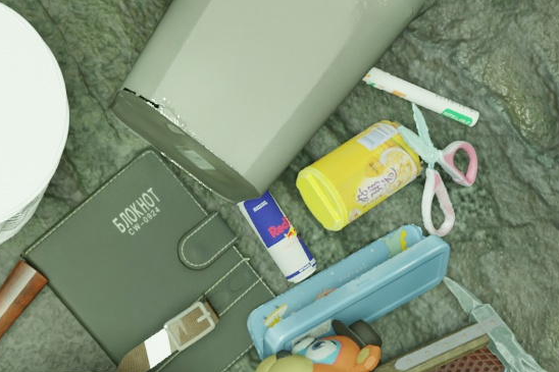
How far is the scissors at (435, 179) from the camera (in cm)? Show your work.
Edge pixels: (412, 102), (448, 233)
Actual span across the line of sight ≈ 12.8 cm
Span in pixels = √((448 − 412)² + (233 − 102)²) = 136 px
Focal length ≈ 940 px
Depth = focal length × actual span ÷ span in pixels = 940 × 12.8 ÷ 136 = 88.5 cm
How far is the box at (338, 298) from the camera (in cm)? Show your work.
Edge pixels: (255, 349), (445, 242)
Actual span across the line of sight ≈ 20.8 cm
Span in pixels = √((445 − 255)² + (349 − 242)²) = 218 px
Depth = focal length × actual span ÷ span in pixels = 940 × 20.8 ÷ 218 = 89.7 cm
